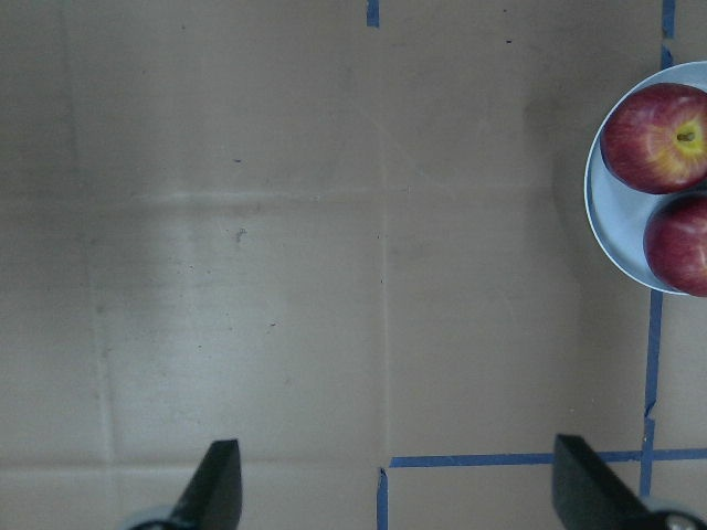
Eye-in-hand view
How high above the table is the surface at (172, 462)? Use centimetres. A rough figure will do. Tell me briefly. Its height is 0 centimetres.
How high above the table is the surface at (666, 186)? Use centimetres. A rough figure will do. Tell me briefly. Its height is 6 centimetres.
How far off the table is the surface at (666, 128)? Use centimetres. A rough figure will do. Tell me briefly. Its height is 7 centimetres.
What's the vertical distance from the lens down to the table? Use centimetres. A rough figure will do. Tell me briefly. It's 43 centimetres up.
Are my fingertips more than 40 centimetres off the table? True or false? false
